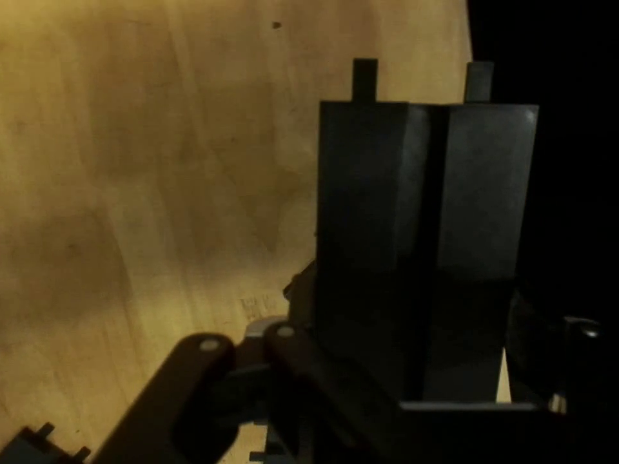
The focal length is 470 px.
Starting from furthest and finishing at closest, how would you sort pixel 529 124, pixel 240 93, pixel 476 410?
pixel 240 93 → pixel 529 124 → pixel 476 410

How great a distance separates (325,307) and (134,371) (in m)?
0.290

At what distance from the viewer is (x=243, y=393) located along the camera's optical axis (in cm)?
11.3

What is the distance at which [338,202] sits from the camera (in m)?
0.145

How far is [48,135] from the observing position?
0.342 meters

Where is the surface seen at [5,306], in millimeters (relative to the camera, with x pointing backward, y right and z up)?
(-360, -227, -56)

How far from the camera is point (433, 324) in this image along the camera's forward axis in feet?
0.489

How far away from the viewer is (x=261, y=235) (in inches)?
14.89

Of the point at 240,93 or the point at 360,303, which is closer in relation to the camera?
the point at 360,303

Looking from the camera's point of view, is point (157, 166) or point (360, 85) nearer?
point (360, 85)

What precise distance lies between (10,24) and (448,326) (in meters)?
0.347

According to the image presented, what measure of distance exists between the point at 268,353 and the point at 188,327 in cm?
28.6

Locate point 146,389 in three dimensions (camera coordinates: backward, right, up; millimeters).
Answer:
(-98, -34, -33)

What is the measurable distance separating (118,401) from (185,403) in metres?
0.339

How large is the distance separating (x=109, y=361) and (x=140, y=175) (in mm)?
151

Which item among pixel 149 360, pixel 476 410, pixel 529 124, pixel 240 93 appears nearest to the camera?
pixel 476 410

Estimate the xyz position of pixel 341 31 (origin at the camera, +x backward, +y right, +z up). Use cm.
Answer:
(-35.6, 2.4, 15.1)

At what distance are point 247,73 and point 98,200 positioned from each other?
0.477 feet

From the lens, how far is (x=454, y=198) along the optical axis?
0.140m

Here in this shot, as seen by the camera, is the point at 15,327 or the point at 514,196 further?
the point at 15,327

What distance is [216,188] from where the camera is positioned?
0.366 meters

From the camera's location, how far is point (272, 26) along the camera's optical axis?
348mm

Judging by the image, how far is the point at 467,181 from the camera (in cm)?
13.9
